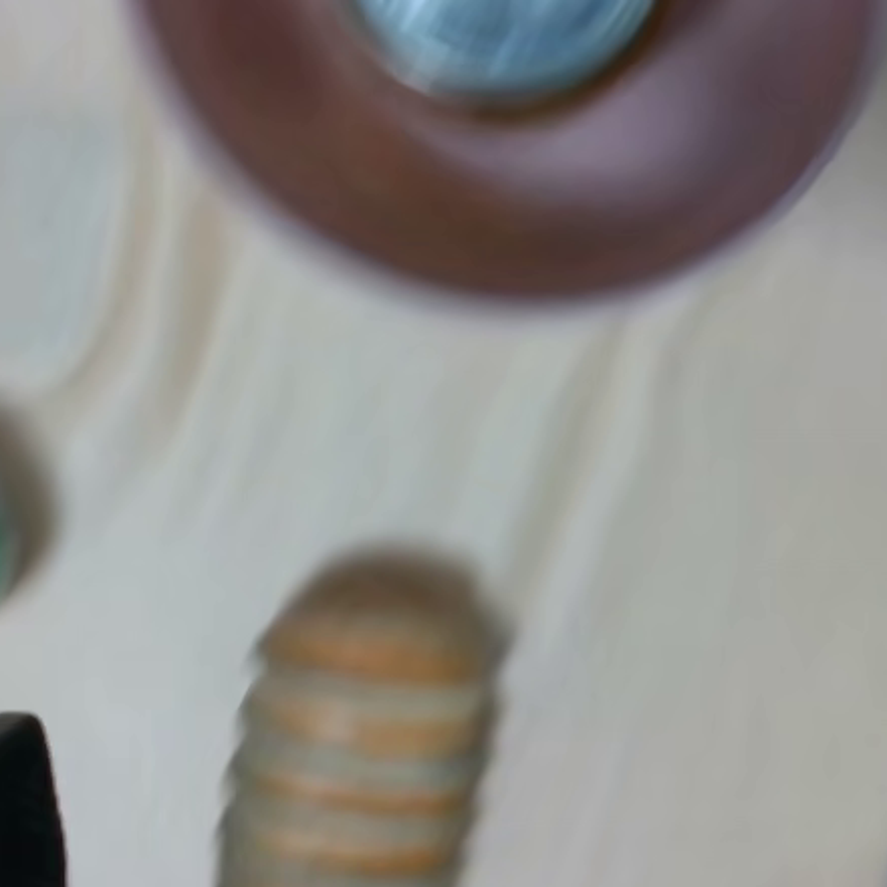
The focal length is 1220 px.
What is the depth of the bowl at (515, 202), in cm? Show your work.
True size ≈ 13.6 cm
Edges: (222, 149), (821, 149)
Apparent size = 821 − 222 = 599 px
Depth = focal length × true size ÷ apparent size = 1220 × 13.6 ÷ 599 = 27.7 cm
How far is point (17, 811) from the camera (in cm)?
11.4
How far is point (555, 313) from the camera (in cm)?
28.1
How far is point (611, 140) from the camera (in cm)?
30.5
